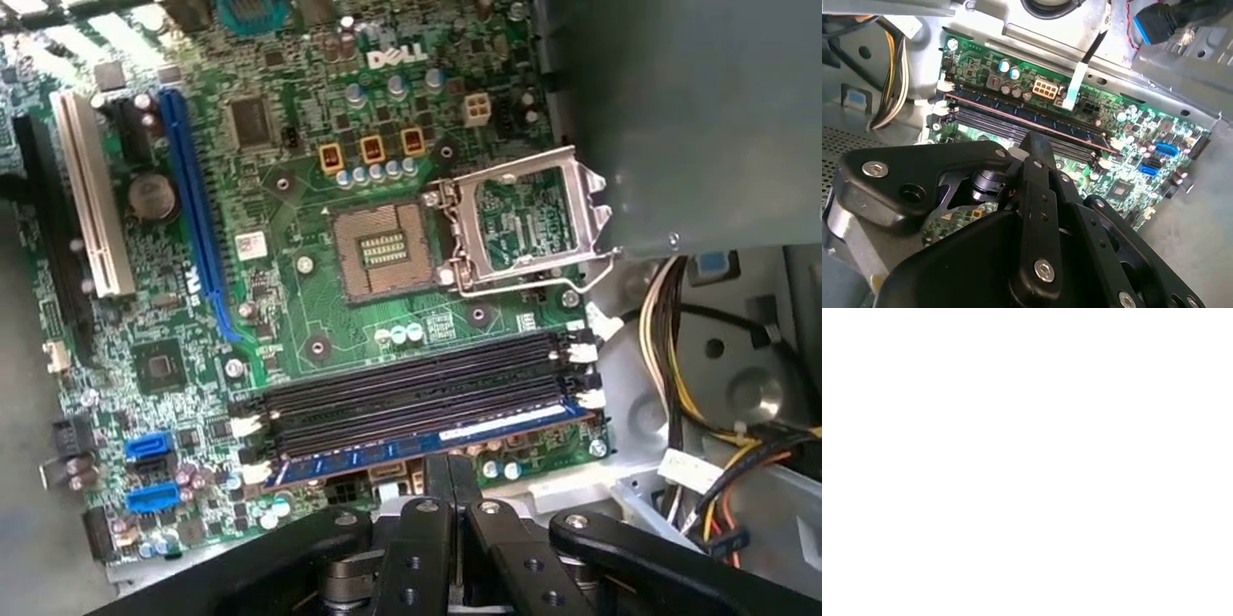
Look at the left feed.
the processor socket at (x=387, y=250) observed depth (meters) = 0.23
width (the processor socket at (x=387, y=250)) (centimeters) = 4
